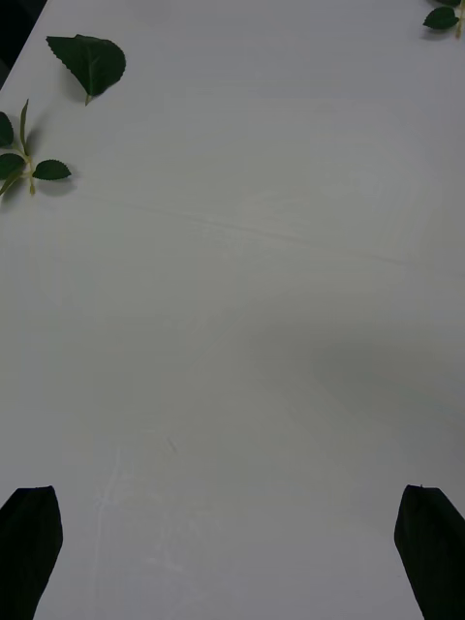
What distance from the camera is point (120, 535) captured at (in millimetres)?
319

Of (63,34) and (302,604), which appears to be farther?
(63,34)

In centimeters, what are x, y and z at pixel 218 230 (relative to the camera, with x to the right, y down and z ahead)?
(-1.2, -8.3, 39.3)

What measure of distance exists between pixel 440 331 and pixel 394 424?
97 mm

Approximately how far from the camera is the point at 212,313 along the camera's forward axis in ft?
1.209

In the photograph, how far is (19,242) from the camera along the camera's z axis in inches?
15.95

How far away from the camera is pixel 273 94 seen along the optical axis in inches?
17.27

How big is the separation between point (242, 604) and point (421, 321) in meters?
0.286

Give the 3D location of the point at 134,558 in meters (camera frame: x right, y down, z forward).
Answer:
(-0.080, 0.207, 0.313)

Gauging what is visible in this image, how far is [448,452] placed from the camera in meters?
0.320

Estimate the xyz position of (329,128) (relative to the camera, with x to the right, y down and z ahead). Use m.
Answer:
(0.110, -0.203, 0.420)

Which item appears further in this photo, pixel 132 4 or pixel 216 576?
pixel 132 4

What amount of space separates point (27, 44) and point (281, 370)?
1.727 ft

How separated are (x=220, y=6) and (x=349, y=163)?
0.285 m

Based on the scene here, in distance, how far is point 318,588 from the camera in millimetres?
299

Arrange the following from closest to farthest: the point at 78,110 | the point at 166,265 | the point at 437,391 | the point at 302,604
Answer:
the point at 302,604 → the point at 437,391 → the point at 166,265 → the point at 78,110

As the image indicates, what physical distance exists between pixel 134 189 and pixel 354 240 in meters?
0.240

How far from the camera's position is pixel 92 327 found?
373 mm

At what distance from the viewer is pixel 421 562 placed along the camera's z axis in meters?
0.089

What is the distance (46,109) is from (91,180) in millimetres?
123

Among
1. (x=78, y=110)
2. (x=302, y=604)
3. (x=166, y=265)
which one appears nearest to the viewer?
(x=302, y=604)

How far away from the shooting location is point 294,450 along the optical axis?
12.93 inches
